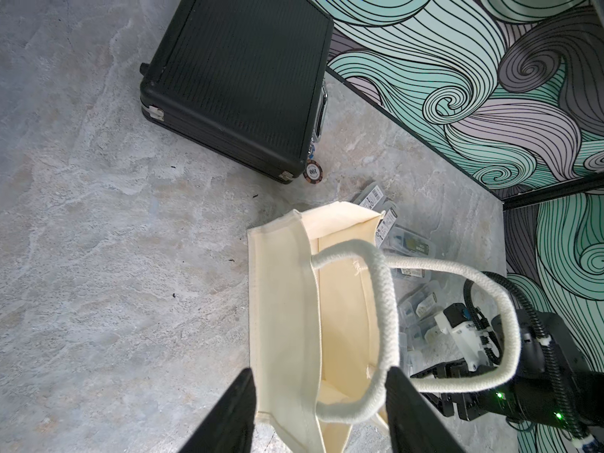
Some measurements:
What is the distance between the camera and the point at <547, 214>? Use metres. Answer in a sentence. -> The camera is separated from the point at <547, 214> by 0.74 metres.
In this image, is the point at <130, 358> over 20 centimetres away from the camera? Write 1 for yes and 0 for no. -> 1
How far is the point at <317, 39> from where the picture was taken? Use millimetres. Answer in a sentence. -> The point at <317, 39> sits 438 millimetres from the camera.
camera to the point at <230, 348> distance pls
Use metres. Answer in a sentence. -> The point at <230, 348> lies at roughly 0.33 metres from the camera.
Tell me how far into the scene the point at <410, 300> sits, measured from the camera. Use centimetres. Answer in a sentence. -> The point at <410, 300> lies at roughly 49 centimetres from the camera.
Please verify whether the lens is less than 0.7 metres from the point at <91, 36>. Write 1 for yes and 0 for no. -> 1
